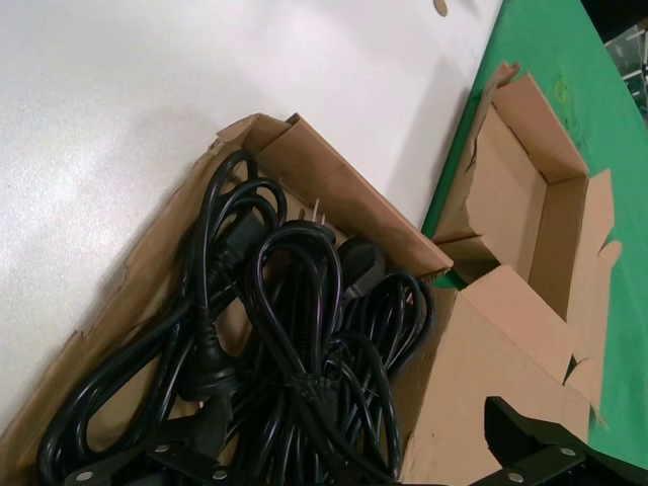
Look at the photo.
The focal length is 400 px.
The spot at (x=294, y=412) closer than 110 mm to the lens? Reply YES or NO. NO
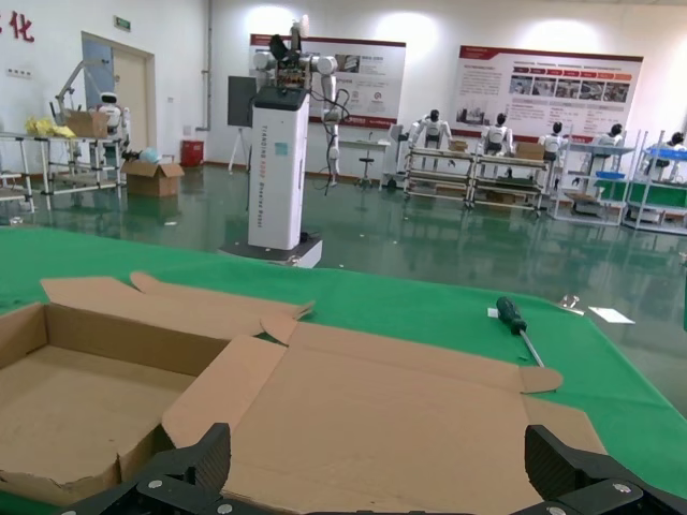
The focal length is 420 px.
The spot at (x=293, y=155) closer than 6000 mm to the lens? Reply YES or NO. YES
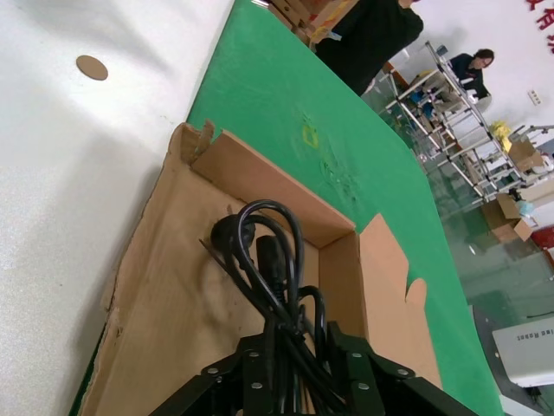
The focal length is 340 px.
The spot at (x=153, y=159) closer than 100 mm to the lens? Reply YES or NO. NO
